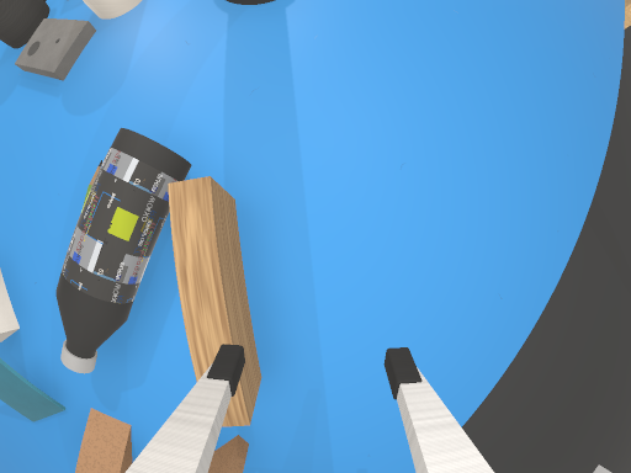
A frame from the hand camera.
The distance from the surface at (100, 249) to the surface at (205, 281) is 8 centimetres.
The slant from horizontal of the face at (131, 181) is 23°.
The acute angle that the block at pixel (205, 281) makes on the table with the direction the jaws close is 81°.
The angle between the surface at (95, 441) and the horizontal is 35°.
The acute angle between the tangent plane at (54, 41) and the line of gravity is 89°.
